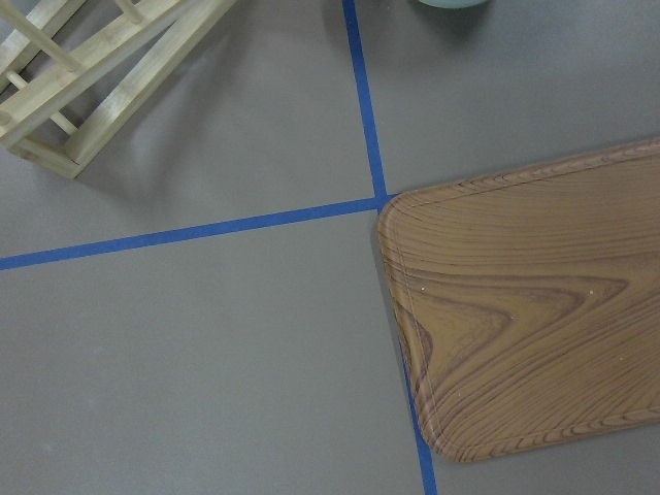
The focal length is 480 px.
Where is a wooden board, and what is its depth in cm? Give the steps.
Position in the image: (523, 272)
Opposite edges: (515, 171), (573, 438)
Size in pixels = sqrt((573 - 515)^2 + (438 - 171)^2) = 273 px
Actual size ≈ 21.0 cm
Distance = focal length * actual size / size in pixels = 480 * 21.0 / 273 = 36.9 cm
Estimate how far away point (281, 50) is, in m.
0.405
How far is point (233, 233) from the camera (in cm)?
39.7
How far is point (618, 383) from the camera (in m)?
0.366
